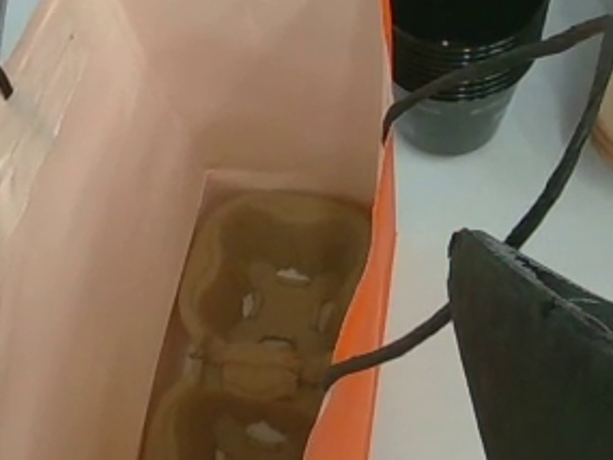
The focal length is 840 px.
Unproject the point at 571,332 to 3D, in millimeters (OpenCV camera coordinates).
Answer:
(31, 12, 105)

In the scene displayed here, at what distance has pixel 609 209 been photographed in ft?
1.66

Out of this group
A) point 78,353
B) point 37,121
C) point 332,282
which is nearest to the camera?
point 37,121

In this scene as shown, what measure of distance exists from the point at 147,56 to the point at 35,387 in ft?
0.48

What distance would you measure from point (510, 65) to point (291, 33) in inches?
5.77

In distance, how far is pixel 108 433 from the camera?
1.301 ft

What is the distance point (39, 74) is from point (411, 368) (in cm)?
27.4

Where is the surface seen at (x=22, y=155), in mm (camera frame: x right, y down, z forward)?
(-103, -27, 294)

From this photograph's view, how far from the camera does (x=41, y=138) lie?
0.30 meters

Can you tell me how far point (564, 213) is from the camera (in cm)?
50.7

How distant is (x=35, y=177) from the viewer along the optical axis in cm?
30.5

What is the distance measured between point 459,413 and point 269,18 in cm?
24.9

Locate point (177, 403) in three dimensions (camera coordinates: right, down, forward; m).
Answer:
(-0.068, 0.090, 0.443)

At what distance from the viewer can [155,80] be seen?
0.38 meters

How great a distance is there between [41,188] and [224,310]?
0.19 m

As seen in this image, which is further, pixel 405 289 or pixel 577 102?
pixel 577 102

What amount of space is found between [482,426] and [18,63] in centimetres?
21.4

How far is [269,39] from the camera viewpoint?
335mm

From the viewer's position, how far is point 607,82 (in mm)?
462

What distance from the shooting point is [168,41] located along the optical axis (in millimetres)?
349

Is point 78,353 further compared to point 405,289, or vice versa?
point 405,289

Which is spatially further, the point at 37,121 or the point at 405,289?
the point at 405,289

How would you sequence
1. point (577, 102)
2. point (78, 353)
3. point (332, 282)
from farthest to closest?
point (577, 102) → point (332, 282) → point (78, 353)
